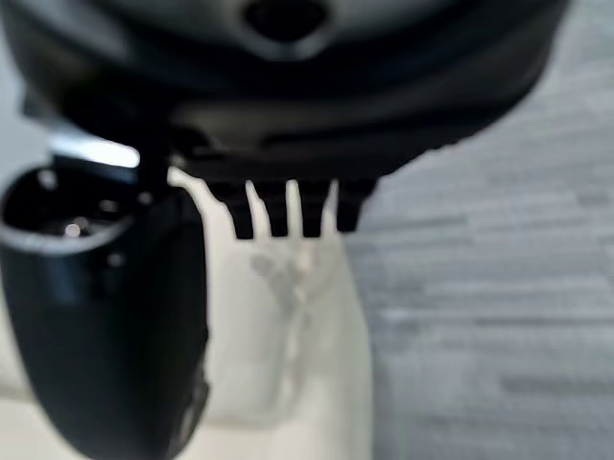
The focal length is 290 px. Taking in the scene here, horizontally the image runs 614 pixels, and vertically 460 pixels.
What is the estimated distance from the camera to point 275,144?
0.06 m

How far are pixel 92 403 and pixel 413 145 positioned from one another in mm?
95

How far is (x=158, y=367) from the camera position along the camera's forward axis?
7.5cm

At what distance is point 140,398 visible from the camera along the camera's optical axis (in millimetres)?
71

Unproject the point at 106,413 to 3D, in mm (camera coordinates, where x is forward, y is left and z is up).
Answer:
(69, 48, -42)

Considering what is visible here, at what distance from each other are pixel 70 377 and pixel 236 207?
85 millimetres

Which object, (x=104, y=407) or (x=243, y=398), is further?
(x=243, y=398)

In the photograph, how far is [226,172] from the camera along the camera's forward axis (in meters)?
0.08

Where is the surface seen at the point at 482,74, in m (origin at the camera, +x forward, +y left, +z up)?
(0.051, -0.031, 0.029)

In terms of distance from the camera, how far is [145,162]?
6.2 cm

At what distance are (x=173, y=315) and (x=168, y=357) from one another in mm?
12

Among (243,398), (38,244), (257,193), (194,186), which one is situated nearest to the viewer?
(38,244)

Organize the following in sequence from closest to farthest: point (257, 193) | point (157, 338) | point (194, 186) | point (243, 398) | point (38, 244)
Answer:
point (38, 244) → point (157, 338) → point (257, 193) → point (243, 398) → point (194, 186)

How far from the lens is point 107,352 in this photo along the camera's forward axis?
0.06m

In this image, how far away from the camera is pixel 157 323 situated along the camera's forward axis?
0.07 metres

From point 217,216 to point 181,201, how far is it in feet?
0.88

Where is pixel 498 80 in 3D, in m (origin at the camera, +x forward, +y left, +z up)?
(0.053, -0.035, 0.029)

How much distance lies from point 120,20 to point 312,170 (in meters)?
0.05

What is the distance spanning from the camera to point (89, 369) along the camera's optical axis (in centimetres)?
6.2

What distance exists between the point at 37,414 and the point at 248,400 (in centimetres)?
27.0

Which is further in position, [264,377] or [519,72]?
[264,377]

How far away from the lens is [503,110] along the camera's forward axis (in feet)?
0.20

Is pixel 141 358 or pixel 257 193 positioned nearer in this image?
pixel 141 358
